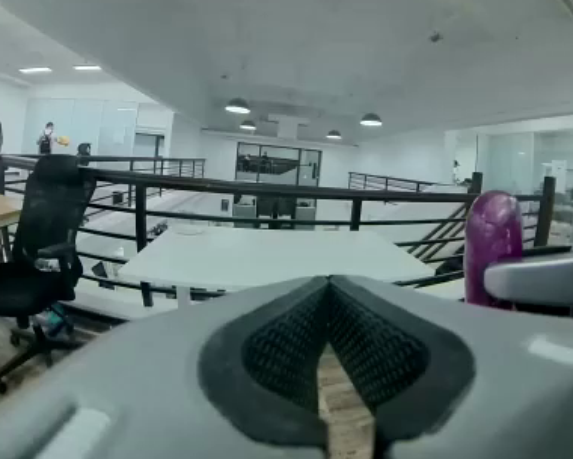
Can you see the eggplant? -> yes
